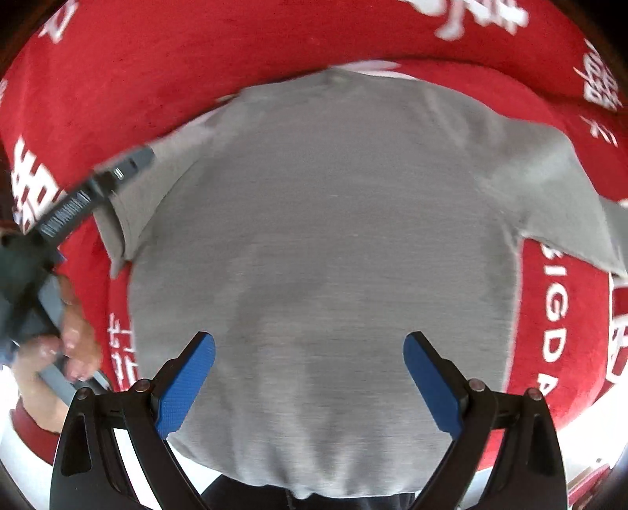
<question>Find the distance between point (418, 111) and the camera. Measure in cm.</question>
<answer>18.3 centimeters</answer>
<question>How far from the camera would you say point (479, 402) is, in cm?</question>
<answer>5.3 centimeters</answer>
<question>At what distance from the camera does point (409, 445) appear, in cm?</question>
<answer>14.2 centimeters</answer>
<question>Which one's further back, point (391, 254) or point (165, 405)?</question>
<answer>point (391, 254)</answer>
<question>Estimate, in the real 3D scene, the distance from point (391, 254) to point (479, 402). Measure in cm.</question>
<answer>13.1 centimeters</answer>
